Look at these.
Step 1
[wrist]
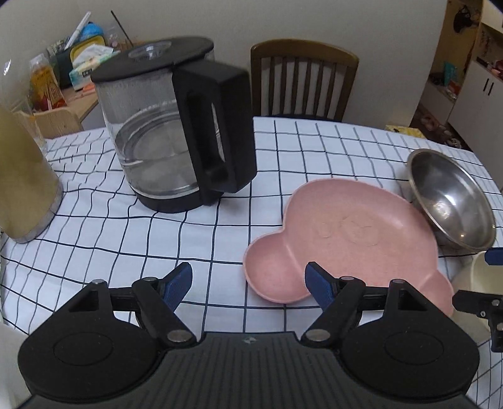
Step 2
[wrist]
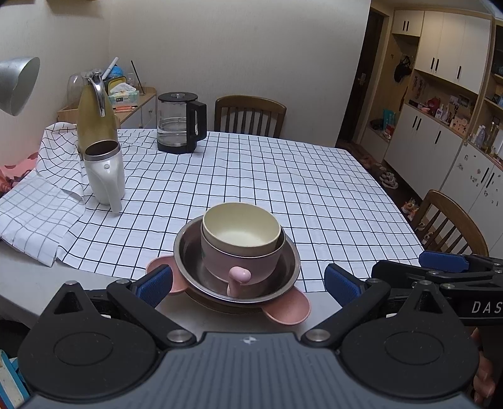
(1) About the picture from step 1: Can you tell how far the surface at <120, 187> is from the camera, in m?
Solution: 0.297 m
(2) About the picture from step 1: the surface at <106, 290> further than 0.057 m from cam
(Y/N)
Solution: Y
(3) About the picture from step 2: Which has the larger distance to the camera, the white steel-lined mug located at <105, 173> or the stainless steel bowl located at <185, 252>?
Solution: The white steel-lined mug
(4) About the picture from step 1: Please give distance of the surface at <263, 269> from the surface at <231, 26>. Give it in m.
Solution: 0.907 m
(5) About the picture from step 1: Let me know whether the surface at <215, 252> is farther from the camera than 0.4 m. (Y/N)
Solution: N
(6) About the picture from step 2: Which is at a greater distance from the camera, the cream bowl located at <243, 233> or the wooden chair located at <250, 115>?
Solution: The wooden chair
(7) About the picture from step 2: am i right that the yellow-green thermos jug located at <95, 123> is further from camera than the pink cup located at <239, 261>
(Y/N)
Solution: Y
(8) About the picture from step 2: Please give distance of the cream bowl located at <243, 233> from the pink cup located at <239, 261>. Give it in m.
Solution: 0.059 m
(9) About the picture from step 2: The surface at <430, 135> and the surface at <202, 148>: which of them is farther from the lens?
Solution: The surface at <430, 135>
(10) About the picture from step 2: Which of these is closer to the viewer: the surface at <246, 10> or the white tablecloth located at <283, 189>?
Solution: The white tablecloth located at <283, 189>
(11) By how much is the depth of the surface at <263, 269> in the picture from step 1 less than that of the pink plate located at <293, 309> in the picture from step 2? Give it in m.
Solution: 0.112 m
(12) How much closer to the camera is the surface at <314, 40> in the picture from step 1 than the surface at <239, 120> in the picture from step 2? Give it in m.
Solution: 0.698 m
